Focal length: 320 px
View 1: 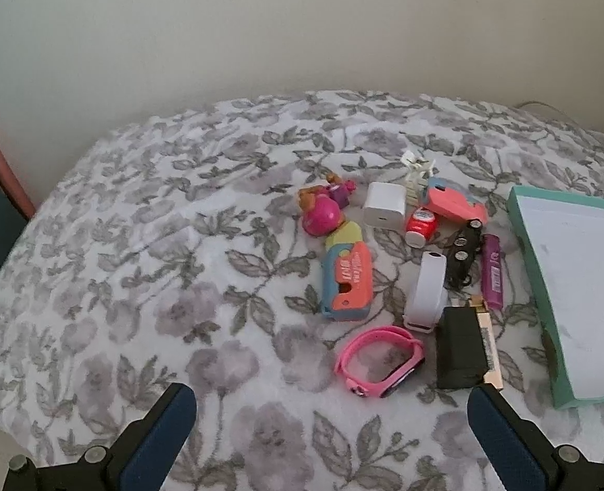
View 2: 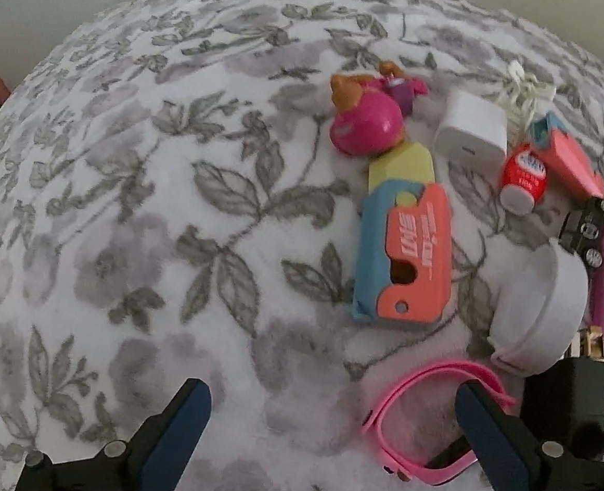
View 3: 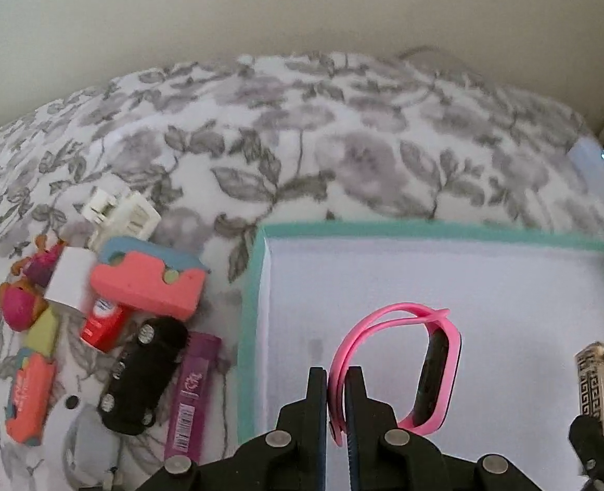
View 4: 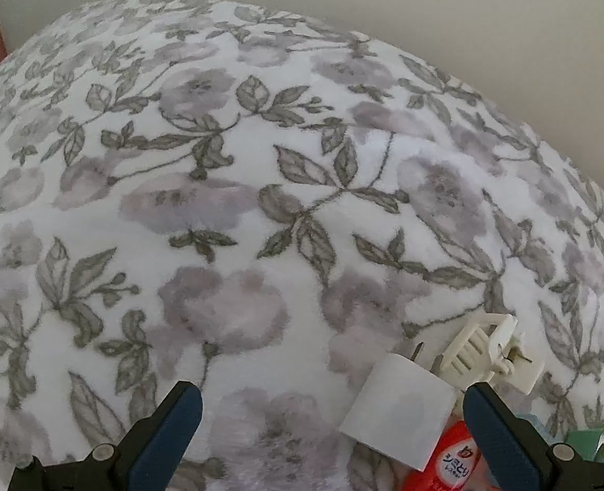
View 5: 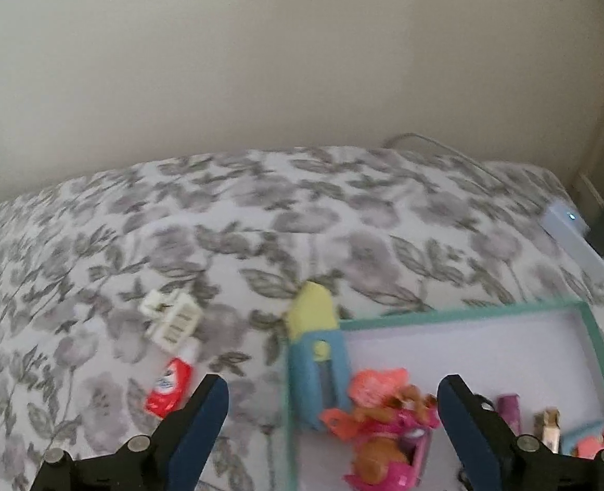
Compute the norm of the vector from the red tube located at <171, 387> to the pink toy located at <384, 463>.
About 16.9 centimetres apart.
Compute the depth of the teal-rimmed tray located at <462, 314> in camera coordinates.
23.1 centimetres from the camera.
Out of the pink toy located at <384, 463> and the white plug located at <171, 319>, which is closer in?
Looks like the pink toy.
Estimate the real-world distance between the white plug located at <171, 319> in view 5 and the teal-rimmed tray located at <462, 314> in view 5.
Around 23.9 centimetres, point to point.
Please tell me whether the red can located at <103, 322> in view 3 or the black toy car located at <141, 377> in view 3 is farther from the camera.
The red can is the more distant one.
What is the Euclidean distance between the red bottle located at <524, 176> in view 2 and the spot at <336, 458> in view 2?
17.5 centimetres or so.
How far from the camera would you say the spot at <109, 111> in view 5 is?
It's 44.3 centimetres away.
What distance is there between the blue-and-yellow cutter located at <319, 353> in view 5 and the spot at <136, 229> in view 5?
29.0 centimetres or so.
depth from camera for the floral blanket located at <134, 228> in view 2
Estimated at 17.5 centimetres.
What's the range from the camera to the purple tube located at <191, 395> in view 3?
The purple tube located at <191, 395> in view 3 sits about 15.2 centimetres away.
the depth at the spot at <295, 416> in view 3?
8.4 centimetres, roughly.
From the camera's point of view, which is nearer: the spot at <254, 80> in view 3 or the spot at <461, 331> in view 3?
That would be the spot at <461, 331> in view 3.
